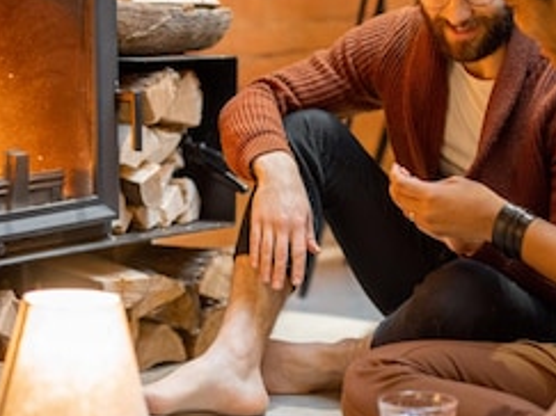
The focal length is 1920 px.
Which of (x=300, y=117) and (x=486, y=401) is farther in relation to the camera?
(x=300, y=117)

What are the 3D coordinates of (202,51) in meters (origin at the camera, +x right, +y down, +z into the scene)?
(-0.17, -0.34, 4.26)

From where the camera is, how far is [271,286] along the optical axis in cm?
329

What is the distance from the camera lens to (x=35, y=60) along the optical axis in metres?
3.55

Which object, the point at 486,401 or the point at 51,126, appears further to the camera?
the point at 51,126

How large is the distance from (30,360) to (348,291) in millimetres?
2198

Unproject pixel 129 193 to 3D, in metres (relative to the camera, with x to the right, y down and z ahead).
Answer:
(-0.29, -0.03, 3.73)

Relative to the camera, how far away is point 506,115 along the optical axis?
3.19 metres

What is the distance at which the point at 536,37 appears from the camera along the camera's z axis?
270 centimetres

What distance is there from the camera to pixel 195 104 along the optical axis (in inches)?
152

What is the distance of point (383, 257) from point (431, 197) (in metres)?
0.67

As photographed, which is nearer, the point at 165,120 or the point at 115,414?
the point at 115,414

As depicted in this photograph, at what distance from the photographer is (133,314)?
3.63m

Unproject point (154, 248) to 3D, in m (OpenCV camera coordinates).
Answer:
(-0.25, 0.08, 3.92)

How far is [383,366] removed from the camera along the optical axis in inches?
118

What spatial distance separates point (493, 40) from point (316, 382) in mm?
735

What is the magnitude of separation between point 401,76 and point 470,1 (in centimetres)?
29

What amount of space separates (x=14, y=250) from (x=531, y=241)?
3.54 ft

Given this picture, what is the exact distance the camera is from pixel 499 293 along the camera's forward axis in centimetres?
317

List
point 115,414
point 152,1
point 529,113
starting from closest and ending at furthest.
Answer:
point 115,414 → point 529,113 → point 152,1

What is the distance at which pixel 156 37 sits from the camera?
3.76m

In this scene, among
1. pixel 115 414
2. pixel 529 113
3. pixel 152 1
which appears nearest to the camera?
pixel 115 414

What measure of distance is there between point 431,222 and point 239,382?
617 mm
